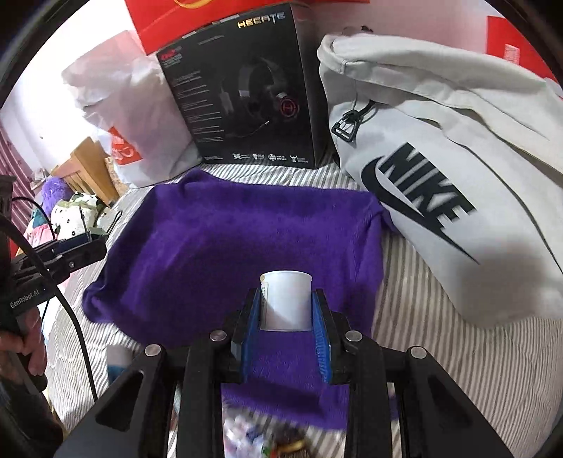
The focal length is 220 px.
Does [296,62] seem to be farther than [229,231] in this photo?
No

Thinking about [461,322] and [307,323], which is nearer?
[307,323]

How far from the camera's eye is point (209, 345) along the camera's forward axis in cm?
6.8

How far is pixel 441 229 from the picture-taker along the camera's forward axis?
0.139 m

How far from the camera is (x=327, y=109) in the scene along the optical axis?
0.245m

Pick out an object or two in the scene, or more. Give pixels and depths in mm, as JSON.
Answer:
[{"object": "purple cloth", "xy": [228, 239], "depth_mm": 249}, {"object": "small white tube-like container", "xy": [286, 299], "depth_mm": 105}]

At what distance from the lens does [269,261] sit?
222mm

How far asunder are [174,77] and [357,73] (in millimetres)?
256

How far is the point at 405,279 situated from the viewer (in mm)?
188

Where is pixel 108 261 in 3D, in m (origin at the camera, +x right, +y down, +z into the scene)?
(-0.251, 0.031, 0.229)

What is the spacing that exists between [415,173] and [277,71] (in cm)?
18.5

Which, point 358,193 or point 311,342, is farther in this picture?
point 358,193

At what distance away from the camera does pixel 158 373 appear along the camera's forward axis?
0.052m

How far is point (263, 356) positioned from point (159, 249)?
20.2 cm

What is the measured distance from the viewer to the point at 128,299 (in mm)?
224

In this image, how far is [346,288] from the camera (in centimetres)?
18.8

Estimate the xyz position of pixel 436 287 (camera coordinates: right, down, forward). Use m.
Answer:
(0.151, 0.048, 0.175)

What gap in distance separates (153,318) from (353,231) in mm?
240
